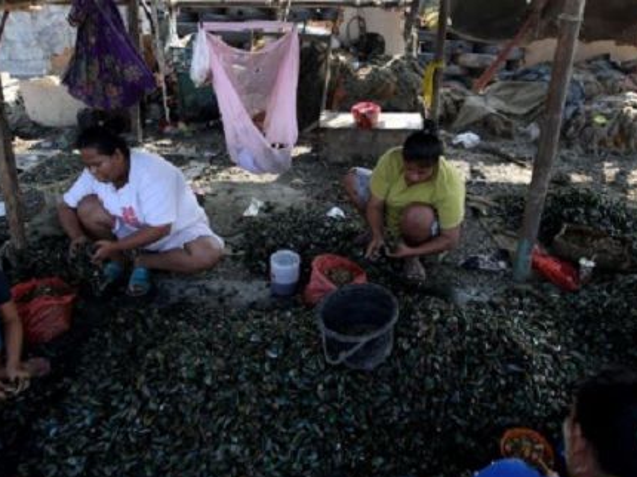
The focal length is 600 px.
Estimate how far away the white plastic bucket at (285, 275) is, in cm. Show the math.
Edge pixels: (285, 249), (285, 296)
Physical size ≈ 31.8 cm
Size in pixels = 296 − 249 = 47 px
Distance = focal length × physical size / size in pixels = 600 × 31.8 / 47 = 406.0 cm
